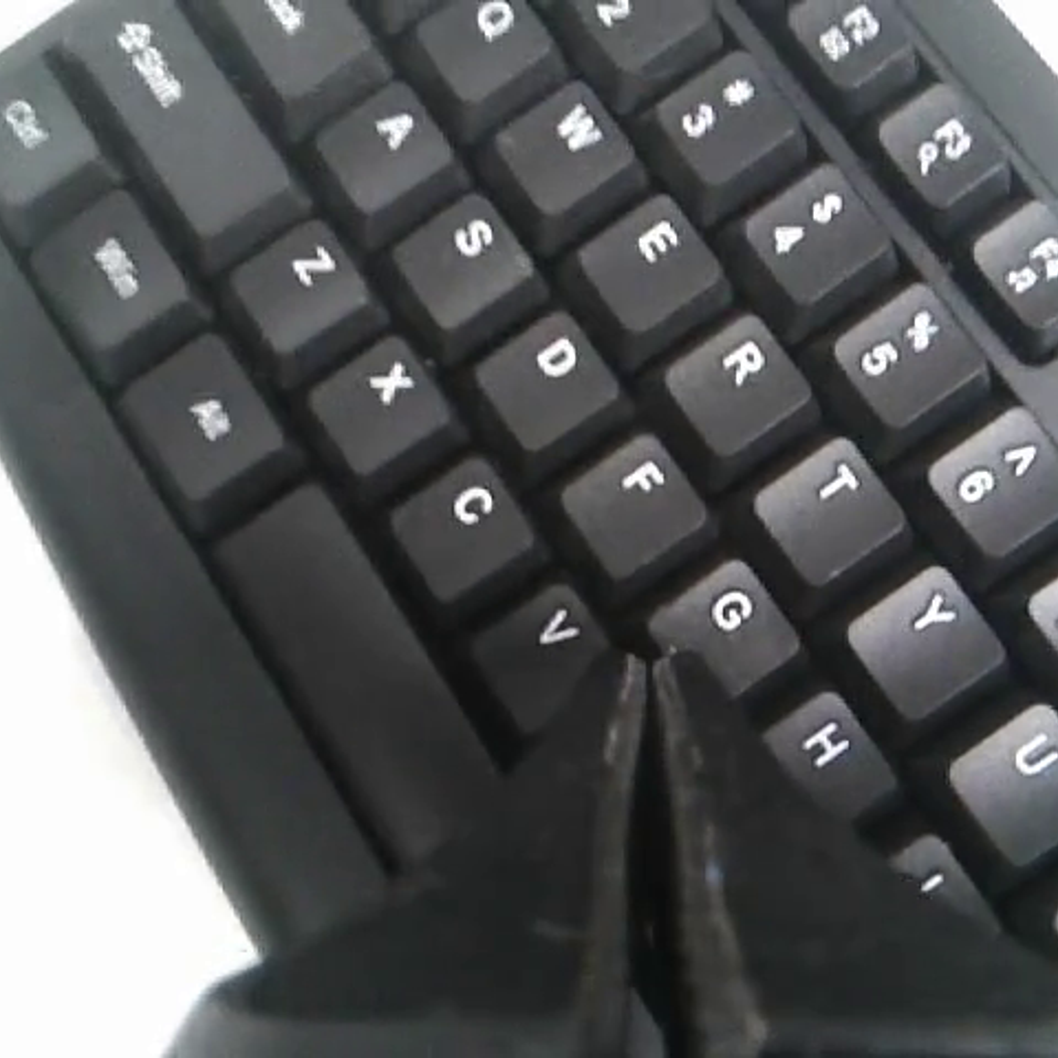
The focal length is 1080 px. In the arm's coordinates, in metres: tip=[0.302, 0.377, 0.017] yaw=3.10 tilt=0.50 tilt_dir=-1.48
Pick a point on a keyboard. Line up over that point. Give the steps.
Keyboard: at (426, 353)
Spot straight below the gripper: (650, 778)
Gap right in the picture ≈ -0.030 m
Gap up in the picture ≈ 0.052 m
Picture right, in the arm's axes = (cos(yaw), sin(yaw)) = (cos(3.10), sin(3.10)) = (-0.999, 0.042)
Picture up, in the arm's axes = (-sin(yaw), cos(yaw)) = (-0.042, -0.999)
Move = gap right × picture right + gap up × picture up = -0.030 × (-0.999, 0.042) + 0.052 × (-0.042, -0.999) = (0.028, -0.053) m
New position = tip + move = (0.302, 0.377) + (0.028, -0.053) = (0.330, 0.324) m
Length of the move = √(0.028² + (-0.053)²) = 0.060 m
Lined up already (within 0.02 m)? 0.060 ≥ 0.02, so no
